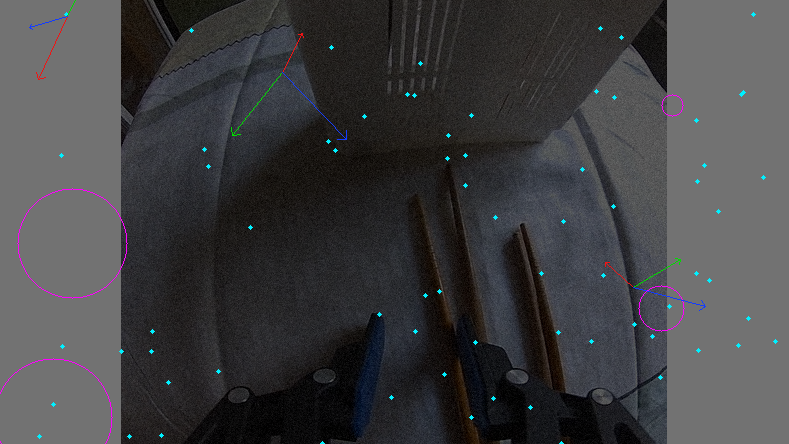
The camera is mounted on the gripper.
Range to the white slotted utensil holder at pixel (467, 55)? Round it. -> 9 centimetres
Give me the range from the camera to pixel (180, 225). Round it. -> 14 centimetres
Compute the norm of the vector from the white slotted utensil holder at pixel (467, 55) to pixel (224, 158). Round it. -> 15 centimetres
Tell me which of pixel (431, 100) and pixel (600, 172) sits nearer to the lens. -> Pixel (431, 100)
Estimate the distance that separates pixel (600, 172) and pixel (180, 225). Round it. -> 28 centimetres
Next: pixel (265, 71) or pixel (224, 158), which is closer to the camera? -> Pixel (224, 158)
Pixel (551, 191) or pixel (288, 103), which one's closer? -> Pixel (551, 191)
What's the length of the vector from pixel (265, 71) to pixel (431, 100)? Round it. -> 15 centimetres
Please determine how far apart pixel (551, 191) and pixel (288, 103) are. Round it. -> 18 centimetres
